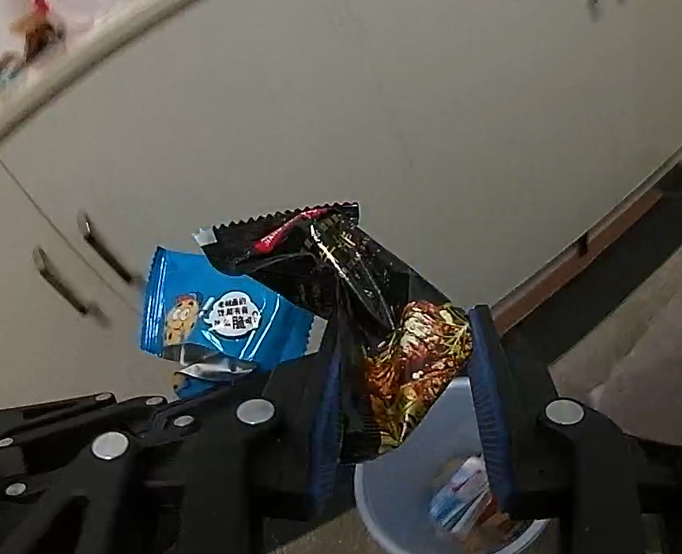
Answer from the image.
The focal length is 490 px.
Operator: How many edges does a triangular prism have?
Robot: Nine edges
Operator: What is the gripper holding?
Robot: A crumpled black food wrapper
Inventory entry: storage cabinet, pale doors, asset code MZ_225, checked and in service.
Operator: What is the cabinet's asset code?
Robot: MZ_225
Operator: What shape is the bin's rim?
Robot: The bin's rim is round.
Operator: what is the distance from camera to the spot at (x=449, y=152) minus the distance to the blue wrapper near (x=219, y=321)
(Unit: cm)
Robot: How much farther the spot at (x=449, y=152) is than the blue wrapper near (x=219, y=321) from the camera: 41.5 cm.
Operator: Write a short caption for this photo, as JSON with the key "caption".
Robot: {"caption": "A robot gripper holds snack packaging above a bin beside pale cabinets"}
